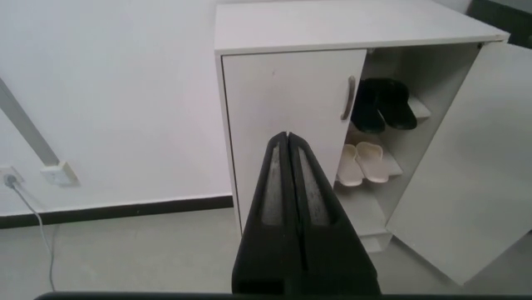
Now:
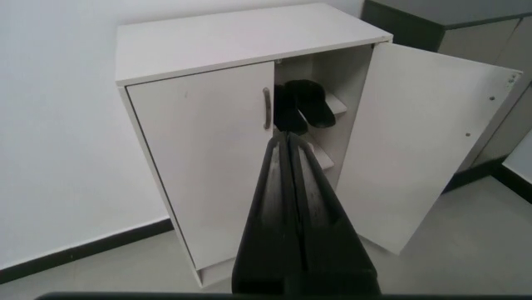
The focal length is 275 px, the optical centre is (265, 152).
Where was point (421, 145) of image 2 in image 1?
[520, 165]
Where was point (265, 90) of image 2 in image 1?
[351, 79]
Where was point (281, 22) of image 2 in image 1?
[377, 12]
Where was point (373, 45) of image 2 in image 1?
[481, 44]
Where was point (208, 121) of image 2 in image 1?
[288, 102]
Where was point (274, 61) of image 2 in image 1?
[367, 49]
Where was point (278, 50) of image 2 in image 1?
[373, 38]
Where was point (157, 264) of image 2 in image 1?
[207, 236]
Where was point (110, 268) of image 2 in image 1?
[167, 230]
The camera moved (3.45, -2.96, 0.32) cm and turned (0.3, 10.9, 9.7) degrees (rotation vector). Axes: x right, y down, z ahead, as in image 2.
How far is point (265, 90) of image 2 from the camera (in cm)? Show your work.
In image 1: (351, 79)
Lens distortion: small
With the camera's turn undone = (351, 79) rotated by (-0.3, -10.9, -9.7) degrees = (284, 74)
Shift in x = 284 - 265 = 19 px
Pixels from centre = 284 - 265 = 19 px
Depth = (focal length * move right - pixels from centre * move ahead) / shift = (275 * 3.45 - 19 * 0.32) / 19 = (948.75 - 6.08) / 19 = 942.67 / 19 = 49.6 cm
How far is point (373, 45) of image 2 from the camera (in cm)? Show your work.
In image 1: (481, 44)
Lens distortion: small
With the camera's turn undone = (481, 44) rotated by (-0.3, -10.9, -9.7) degrees = (389, 31)
Shift in x = 389 - 373 = 16 px
Pixels from centre = 389 - 265 = 124 px
Depth = (focal length * move right - pixels from centre * move ahead) / shift = (275 * 3.45 - 124 * 0.32) / 16 = (948.75 - 39.68) / 16 = 909.07 / 16 = 56.8 cm
